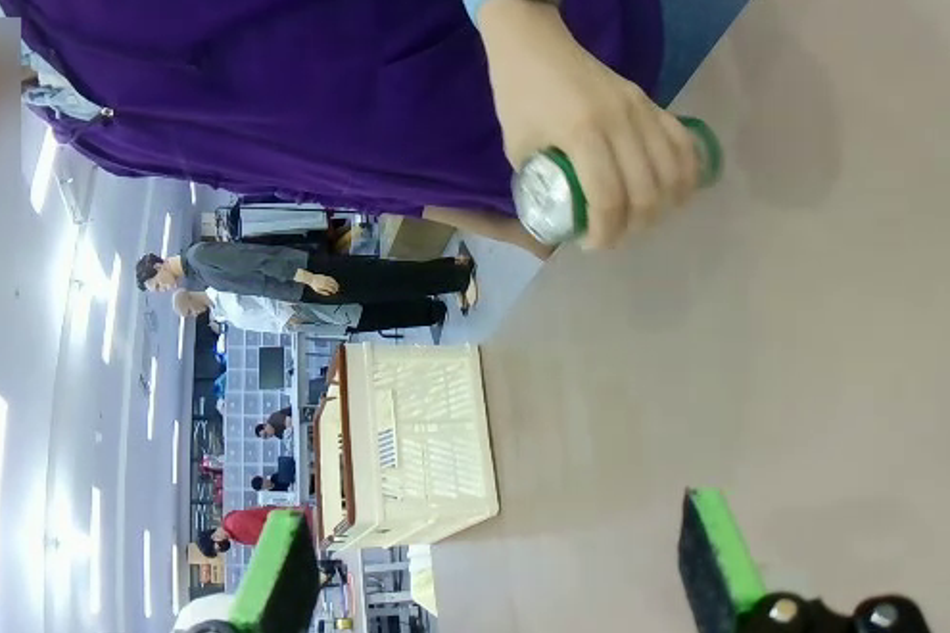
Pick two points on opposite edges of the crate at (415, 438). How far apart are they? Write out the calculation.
Real size ≈ 19.2 cm
Opposite edges: (341, 447), (488, 441)
Size in the image = √((488 - 341)² + (447 - 441)²) = 147 px
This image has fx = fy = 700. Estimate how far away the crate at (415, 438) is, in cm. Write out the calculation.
Distance = focal length × real size / size in the image = 700 × 19.2 / 147 = 91.4 cm
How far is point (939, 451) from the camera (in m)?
0.290
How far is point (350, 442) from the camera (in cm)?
85.0
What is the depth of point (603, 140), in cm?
34.6
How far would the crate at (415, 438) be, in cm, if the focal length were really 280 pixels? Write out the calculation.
Distance = focal length × real size / size in the image = 280 × 19.2 / 147 = 36.6 cm
